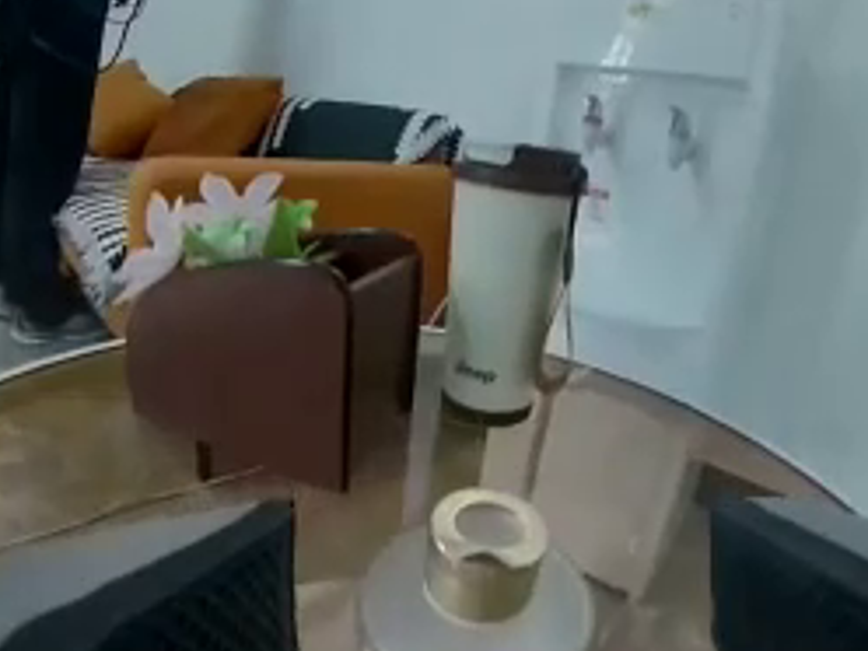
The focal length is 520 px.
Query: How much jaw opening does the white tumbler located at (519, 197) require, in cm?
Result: I'd estimate 7.0 centimeters.
